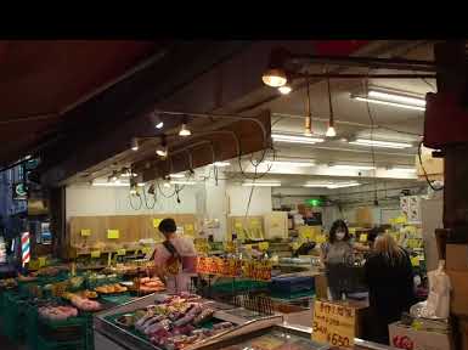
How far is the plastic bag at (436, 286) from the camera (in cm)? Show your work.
Edges: (441, 260), (437, 319)
Actual size ~ 40.1 cm
Size in pixels = sqrt((441 - 437)**2 + (319 - 260)**2) = 59 px
Focal length ~ 430 px
Depth = focal length * actual size / size in pixels = 430 * 40.1 / 59 = 292.3 cm
